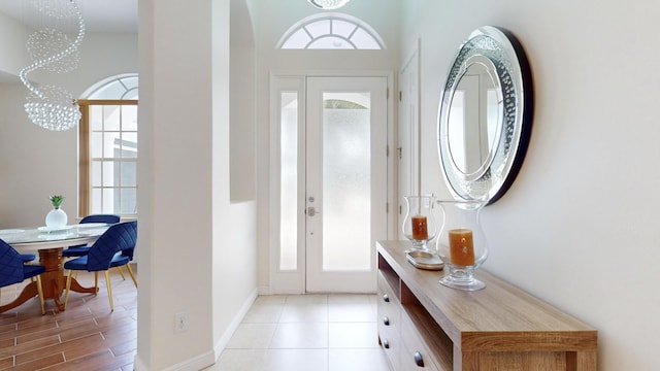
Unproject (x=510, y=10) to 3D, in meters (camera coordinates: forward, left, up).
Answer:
(1.23, -0.76, 0.74)

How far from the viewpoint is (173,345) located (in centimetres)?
181

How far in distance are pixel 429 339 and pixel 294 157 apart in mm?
2420

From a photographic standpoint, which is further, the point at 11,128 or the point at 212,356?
the point at 11,128

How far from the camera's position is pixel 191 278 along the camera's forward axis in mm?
1878

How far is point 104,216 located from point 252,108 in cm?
264

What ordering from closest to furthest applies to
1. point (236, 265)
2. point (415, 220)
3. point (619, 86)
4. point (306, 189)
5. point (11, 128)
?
point (619, 86) < point (415, 220) < point (236, 265) < point (306, 189) < point (11, 128)

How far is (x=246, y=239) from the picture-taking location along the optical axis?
110 inches

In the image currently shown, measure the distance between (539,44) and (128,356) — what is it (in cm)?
301

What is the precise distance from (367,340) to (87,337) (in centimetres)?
224

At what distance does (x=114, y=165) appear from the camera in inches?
181

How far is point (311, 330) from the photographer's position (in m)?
2.42

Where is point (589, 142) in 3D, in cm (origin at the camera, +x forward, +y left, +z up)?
(85, -76, 13)

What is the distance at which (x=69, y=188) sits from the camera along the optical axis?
4.32 metres

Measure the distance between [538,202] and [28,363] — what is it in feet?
10.4

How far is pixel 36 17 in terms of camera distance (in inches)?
155

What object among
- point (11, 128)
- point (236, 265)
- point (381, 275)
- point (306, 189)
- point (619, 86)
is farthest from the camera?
point (11, 128)

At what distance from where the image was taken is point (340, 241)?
3.26 metres

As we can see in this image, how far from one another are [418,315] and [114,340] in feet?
7.82

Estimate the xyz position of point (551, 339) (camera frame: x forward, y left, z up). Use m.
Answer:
(0.77, -0.59, -0.41)

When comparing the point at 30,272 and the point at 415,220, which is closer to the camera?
the point at 415,220

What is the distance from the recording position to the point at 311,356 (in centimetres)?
207

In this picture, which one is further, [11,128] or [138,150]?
[11,128]
